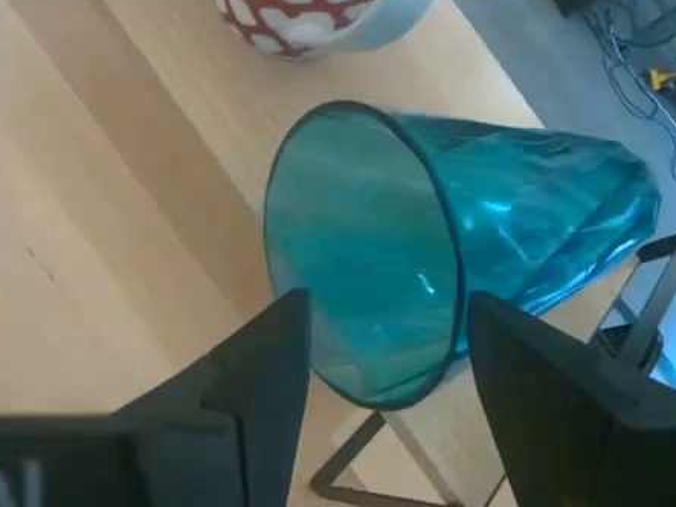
Pushed sideways the long way to the frame's border, which border does the teal tumbler at column 527, row 194 hit, right or left? Answer: Left
If a robot told to pick up whichever of the red-and-white patterned mug at column 310, row 5 or the teal tumbler at column 527, row 194 is on the right grabbed the wrong one, which did it grab? Answer: The red-and-white patterned mug
